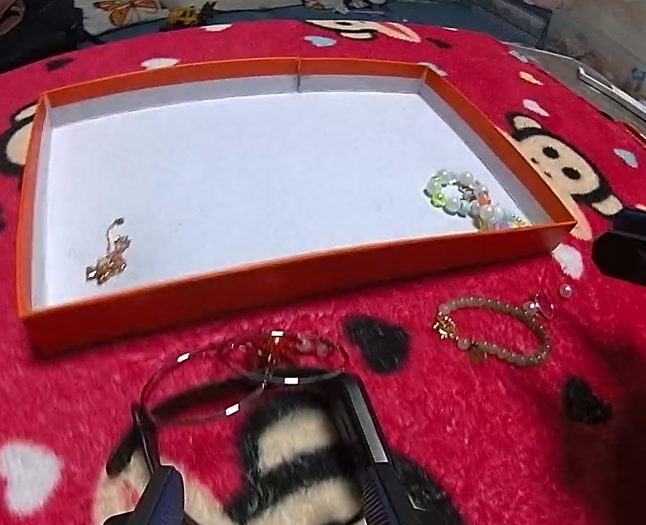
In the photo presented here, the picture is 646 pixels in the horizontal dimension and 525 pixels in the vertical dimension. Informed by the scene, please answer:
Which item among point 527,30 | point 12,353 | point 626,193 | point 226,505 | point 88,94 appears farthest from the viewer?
point 527,30

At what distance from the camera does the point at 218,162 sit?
0.844 feet

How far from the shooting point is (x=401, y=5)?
1.818 m

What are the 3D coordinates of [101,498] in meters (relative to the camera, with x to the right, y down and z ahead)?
(-0.079, 0.082, 0.128)

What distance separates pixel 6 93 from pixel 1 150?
0.111 meters

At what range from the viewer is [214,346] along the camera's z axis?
178 millimetres

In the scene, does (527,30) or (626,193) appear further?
(527,30)

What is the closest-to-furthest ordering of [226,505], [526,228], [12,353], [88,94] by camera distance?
[226,505]
[12,353]
[526,228]
[88,94]

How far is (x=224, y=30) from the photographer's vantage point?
0.421 meters

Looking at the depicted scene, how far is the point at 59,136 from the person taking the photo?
10.11 inches

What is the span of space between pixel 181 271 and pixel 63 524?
122 mm

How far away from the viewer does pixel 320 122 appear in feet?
1.002

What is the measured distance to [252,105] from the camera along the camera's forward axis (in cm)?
30.6

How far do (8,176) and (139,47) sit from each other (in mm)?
213

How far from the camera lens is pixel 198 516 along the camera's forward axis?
0.431ft

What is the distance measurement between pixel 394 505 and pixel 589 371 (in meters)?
0.177

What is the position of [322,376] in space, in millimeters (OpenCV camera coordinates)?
(0, 41, 157)

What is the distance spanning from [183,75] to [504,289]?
0.248 m

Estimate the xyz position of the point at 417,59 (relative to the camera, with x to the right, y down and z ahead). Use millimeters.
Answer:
(103, -218, 432)

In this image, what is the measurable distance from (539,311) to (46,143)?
0.311 metres

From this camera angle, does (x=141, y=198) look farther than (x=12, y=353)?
Yes

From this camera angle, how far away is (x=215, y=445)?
150mm
